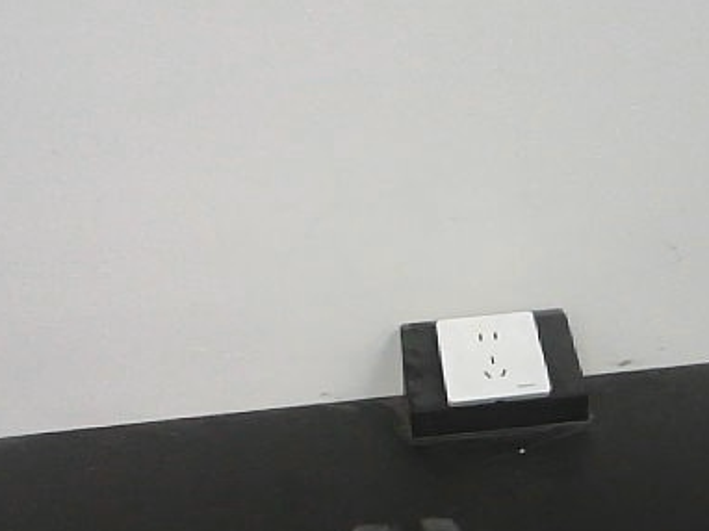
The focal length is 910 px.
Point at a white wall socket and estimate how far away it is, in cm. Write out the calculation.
Position in the image: (490, 353)
Edges: (442, 364), (543, 353)
Span in pixels = sqrt((543 - 442)^2 + (364 - 353)^2) = 102 px
Real span: about 8.5 cm
Depth = focal length * real span / span in pixels = 910 * 8.5 / 102 = 75.8 cm
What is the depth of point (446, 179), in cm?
76.0
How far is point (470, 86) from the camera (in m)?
0.732
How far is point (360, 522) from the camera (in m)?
0.637
